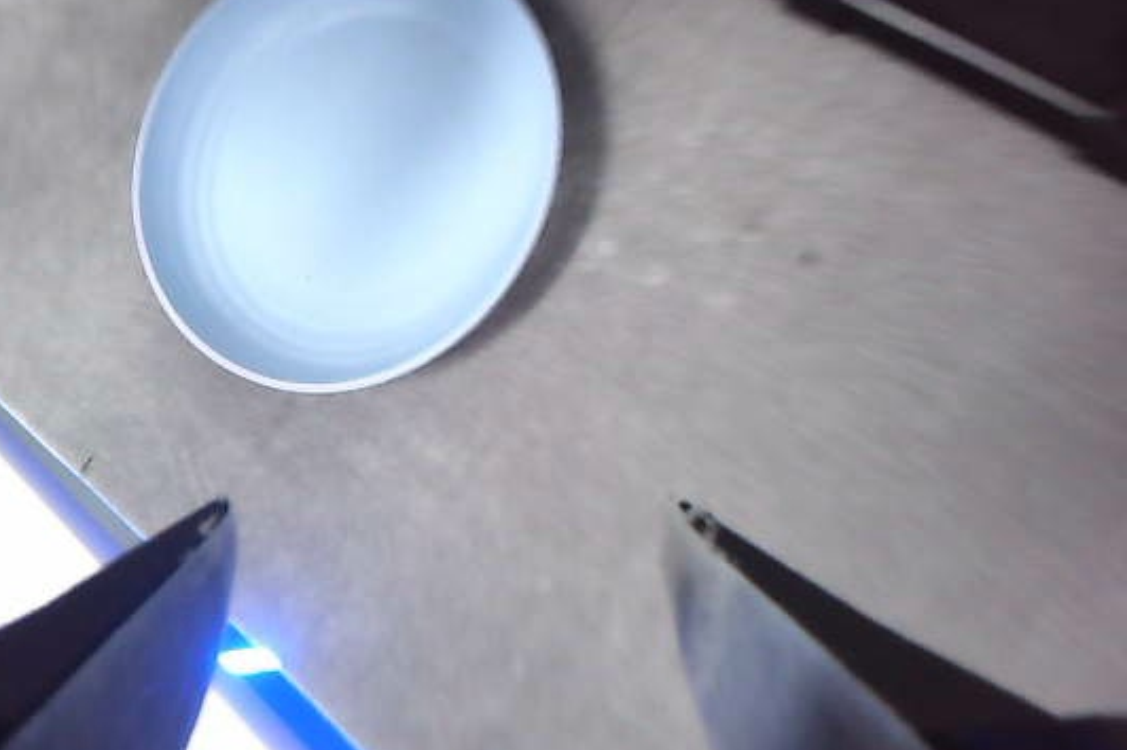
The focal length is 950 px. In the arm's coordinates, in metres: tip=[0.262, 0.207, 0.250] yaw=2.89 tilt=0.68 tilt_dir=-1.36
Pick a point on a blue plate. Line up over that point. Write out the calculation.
Blue plate: pixel (352, 132)
Spot straight below the gripper: (674, 548)
Error right in the picture ≈ -0.133 m
Error up in the picture ≈ 0.179 m
Picture right, in the arm's axes = (cos(yaw), sin(yaw)) = (cos(2.89), sin(2.89)) = (-0.969, 0.249)
Picture up, in the arm's axes = (-sin(yaw), cos(yaw)) = (-0.249, -0.969)
Move = error right × picture right + error up × picture up = -0.133 × (-0.969, 0.249) + 0.179 × (-0.249, -0.969) = (0.084, -0.207) m
Goal = tip + move = (0.262, 0.207) + (0.084, -0.207) = (0.346, 0.000) m
Length of the move = √(0.084² + (-0.207)²) = 0.223 m
Lined up before moving (within 0.02 m)? 0.223 ≥ 0.02, so no
